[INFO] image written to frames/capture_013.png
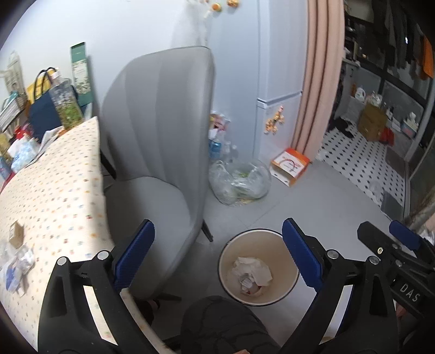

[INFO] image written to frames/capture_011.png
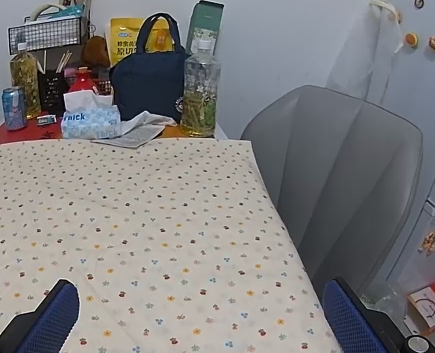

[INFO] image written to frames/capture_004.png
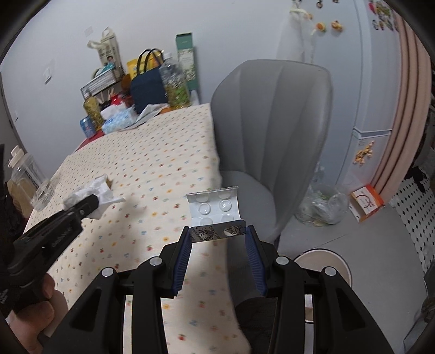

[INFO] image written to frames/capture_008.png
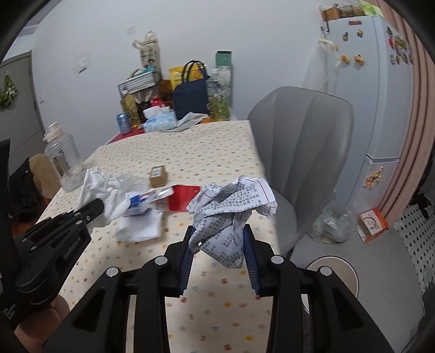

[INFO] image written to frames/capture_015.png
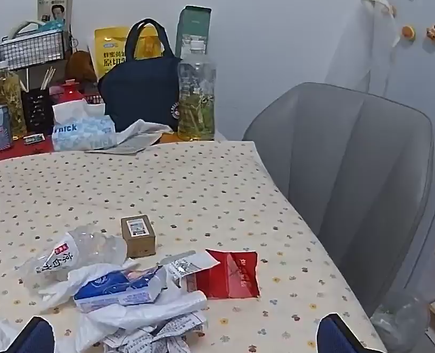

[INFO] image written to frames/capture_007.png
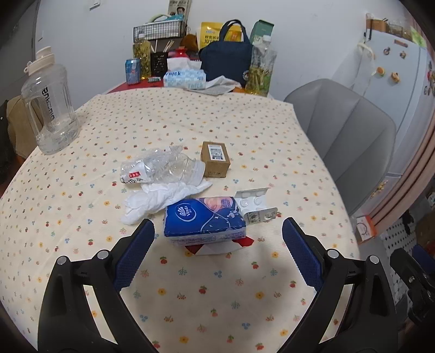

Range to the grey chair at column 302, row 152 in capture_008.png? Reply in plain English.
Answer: Along the camera's viewing axis, the grey chair at column 302, row 152 in capture_008.png is 56.2 centimeters out.
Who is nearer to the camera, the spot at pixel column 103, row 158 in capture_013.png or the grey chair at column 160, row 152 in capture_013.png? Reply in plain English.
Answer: Of the spot at pixel column 103, row 158 in capture_013.png and the grey chair at column 160, row 152 in capture_013.png, the one in front from the camera's view is the grey chair at column 160, row 152 in capture_013.png.
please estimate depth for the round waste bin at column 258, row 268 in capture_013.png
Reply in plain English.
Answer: Judging by eye, the round waste bin at column 258, row 268 in capture_013.png is 58.9 centimeters from the camera.
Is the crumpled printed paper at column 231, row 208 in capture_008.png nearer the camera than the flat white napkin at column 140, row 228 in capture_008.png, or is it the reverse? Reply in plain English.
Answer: Between the crumpled printed paper at column 231, row 208 in capture_008.png and the flat white napkin at column 140, row 228 in capture_008.png, the one closer to the camera is the crumpled printed paper.
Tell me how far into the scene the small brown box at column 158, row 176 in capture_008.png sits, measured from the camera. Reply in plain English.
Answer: Seen from the camera, the small brown box at column 158, row 176 in capture_008.png lies at a depth of 33.3 centimeters.
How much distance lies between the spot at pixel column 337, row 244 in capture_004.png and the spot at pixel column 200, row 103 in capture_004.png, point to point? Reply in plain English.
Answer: The 3D distance between the spot at pixel column 337, row 244 in capture_004.png and the spot at pixel column 200, row 103 in capture_004.png comes to 122.3 centimeters.
